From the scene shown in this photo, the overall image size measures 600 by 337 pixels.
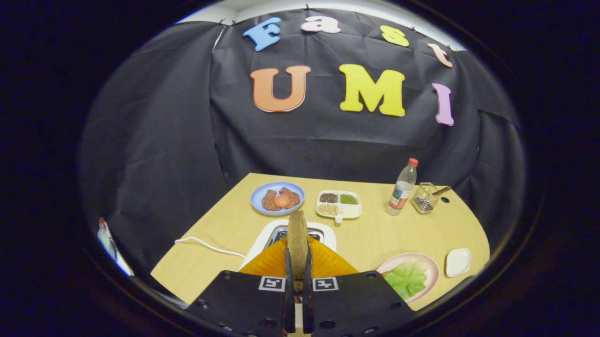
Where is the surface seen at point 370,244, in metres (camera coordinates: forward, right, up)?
(0.347, 0.184, -0.233)

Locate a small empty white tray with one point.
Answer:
(458, 262)

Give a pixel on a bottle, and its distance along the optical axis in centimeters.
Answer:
(402, 187), 41.6 centimeters

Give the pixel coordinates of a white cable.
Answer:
[206,245]

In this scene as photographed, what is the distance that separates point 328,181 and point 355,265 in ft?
1.584

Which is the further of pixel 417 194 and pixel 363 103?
pixel 363 103

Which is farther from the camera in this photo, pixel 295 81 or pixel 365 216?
pixel 295 81

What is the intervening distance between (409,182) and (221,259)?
0.614 metres

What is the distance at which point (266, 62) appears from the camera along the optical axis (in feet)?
1.942

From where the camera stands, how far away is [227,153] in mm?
822

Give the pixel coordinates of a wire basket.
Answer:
(425, 199)

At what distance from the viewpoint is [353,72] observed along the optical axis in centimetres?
57.4

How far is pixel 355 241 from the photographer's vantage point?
36.4cm

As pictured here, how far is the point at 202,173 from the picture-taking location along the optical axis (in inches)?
28.35

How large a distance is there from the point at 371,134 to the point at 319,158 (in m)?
0.313

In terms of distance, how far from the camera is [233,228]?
407 millimetres

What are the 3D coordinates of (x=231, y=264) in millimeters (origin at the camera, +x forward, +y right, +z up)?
(275, -185, -271)

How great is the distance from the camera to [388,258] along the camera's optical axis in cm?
28.6

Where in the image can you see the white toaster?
(323, 232)

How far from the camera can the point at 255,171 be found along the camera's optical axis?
0.883 m

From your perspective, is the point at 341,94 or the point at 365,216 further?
the point at 341,94

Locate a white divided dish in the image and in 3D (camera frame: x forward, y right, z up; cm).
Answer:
(338, 204), at (51.9, 12.3, -13.6)

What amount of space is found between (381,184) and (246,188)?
0.662m
